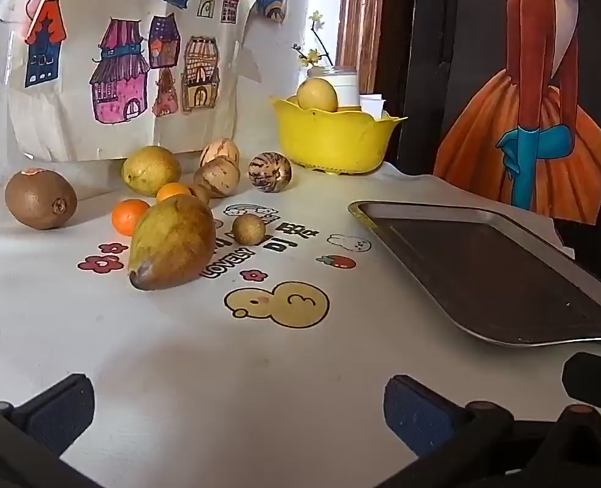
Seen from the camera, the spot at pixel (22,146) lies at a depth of 31.7 centimeters.
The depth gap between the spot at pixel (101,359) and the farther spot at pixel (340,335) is 5.9 centimeters.
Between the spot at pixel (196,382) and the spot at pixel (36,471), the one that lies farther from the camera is the spot at pixel (196,382).
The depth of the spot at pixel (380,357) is 23.7 centimeters.
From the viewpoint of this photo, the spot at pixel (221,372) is 20.3 centimeters away.
